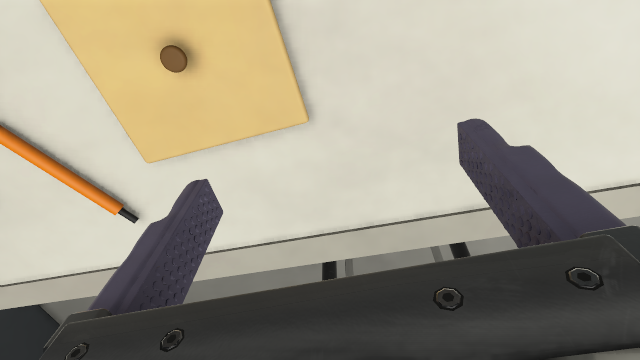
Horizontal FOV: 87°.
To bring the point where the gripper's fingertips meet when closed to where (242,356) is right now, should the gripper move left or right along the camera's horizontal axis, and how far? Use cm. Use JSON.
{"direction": "left", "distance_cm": 1.8}

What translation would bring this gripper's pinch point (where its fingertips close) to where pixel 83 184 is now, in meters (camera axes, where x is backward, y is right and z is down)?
(-0.187, -0.240, 0.009)

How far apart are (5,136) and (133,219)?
0.13 metres

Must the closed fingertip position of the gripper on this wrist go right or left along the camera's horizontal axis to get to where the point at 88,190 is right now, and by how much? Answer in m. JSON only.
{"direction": "left", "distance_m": 0.236}

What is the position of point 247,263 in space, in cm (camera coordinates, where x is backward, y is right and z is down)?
(-40.2, -8.5, 9.8)

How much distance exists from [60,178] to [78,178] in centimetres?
1.4

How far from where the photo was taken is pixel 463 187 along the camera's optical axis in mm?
337

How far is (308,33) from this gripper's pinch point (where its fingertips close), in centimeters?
15.6

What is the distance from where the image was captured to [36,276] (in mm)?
434

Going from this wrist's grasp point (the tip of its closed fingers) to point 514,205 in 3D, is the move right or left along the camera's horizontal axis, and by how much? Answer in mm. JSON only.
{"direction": "right", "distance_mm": 51}

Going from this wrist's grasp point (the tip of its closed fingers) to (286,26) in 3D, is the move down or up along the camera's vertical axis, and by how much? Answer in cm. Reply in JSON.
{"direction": "up", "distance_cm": 11.4}

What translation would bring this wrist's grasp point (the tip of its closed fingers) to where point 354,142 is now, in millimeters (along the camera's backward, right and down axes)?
(-161, 27, -30)

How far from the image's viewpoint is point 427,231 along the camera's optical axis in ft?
1.20

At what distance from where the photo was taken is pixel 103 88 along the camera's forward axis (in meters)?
0.28

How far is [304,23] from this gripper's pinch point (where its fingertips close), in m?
0.16

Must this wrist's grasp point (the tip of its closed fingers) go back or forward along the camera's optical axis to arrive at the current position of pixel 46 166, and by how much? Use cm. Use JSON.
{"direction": "forward", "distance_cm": 17.2}

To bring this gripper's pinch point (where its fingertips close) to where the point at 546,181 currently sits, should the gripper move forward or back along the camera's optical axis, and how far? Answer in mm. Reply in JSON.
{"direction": "back", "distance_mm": 59}

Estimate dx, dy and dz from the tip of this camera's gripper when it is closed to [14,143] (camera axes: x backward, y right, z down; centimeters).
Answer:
(-16.1, -28.6, -2.9)

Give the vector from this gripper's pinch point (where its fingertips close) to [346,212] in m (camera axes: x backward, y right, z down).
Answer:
(-0.207, 0.023, 0.038)
